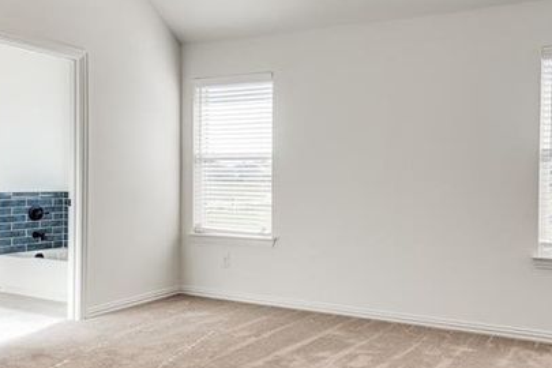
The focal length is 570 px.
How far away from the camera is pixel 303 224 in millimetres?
4954

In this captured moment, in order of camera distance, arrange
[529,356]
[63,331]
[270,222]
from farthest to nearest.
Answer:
[270,222], [63,331], [529,356]

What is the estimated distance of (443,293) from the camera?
4276mm

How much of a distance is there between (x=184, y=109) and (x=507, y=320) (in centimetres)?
348

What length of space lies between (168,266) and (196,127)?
1359 millimetres

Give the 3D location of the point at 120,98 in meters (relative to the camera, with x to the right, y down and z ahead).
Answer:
(-1.30, -0.72, 4.91)

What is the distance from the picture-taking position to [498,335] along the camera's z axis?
403 cm

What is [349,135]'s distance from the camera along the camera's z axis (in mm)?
4725

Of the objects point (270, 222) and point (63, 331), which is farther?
point (270, 222)

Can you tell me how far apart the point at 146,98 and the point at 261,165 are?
1.18 m

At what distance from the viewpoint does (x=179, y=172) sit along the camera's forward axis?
18.4 ft

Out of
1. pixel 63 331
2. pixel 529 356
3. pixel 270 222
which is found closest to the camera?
pixel 529 356

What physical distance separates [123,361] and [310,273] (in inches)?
73.8

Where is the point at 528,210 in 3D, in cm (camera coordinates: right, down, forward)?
(182, 19, 393)

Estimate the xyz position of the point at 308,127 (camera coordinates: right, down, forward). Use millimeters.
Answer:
(301, -493, 4931)

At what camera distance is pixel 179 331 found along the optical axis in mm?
4212

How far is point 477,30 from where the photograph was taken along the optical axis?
13.6 ft

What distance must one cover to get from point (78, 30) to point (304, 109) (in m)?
1.90

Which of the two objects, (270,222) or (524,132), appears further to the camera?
(270,222)

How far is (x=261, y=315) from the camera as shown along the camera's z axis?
4728mm

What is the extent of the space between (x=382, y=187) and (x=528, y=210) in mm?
1140

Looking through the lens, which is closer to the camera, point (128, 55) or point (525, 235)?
point (525, 235)

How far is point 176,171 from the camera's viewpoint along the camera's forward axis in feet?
18.3
